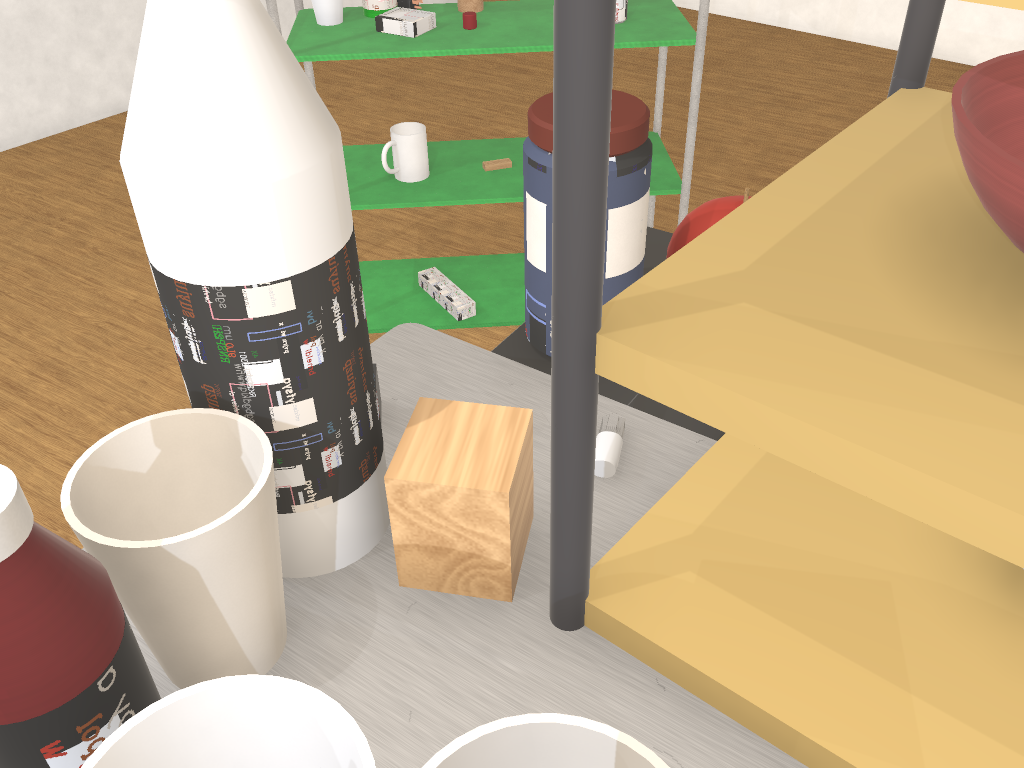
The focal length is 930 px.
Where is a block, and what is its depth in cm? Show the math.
Position in the image: (462, 498)
Opposite edges: (448, 592), (469, 402)
Size in pixels = √((469 − 448)² + (592 − 402)²) = 191 px
Physical size ≈ 8.2 cm
Depth = focal length × physical size ÷ size in pixels = 930 × 8.2 ÷ 191 = 39.9 cm
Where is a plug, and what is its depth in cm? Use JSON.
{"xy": [609, 445], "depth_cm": 45.9}
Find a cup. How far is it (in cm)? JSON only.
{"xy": [202, 573], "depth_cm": 31.3}
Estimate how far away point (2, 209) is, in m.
2.529
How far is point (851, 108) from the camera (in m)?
2.987
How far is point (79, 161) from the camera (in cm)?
277.5
